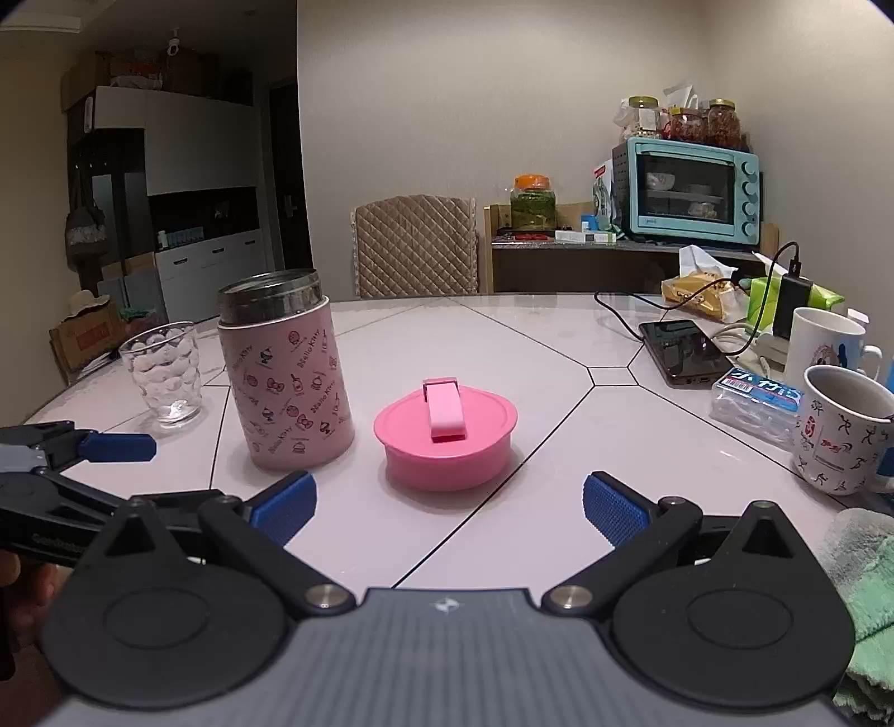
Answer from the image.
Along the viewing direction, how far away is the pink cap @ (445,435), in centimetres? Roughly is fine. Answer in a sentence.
The range from the camera to the pink cap @ (445,435) is 24 cm.
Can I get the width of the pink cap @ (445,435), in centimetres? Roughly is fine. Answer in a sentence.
The real-world width of the pink cap @ (445,435) is close to 8 cm.
